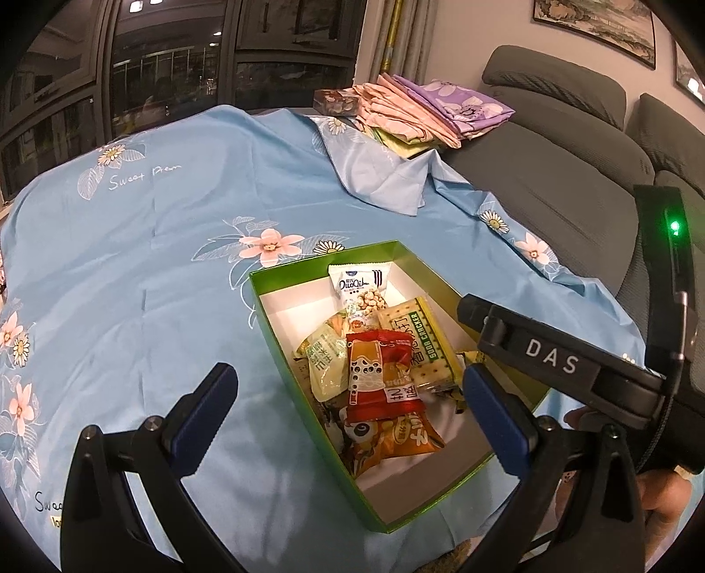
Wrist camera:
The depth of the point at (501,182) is 59.1 centimeters.
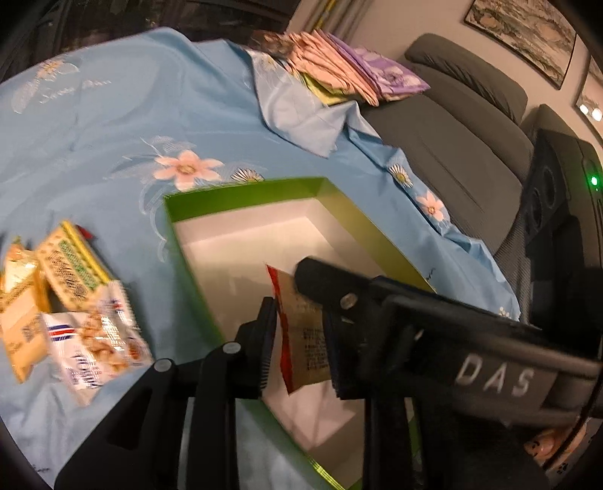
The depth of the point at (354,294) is 8.1 centimeters.
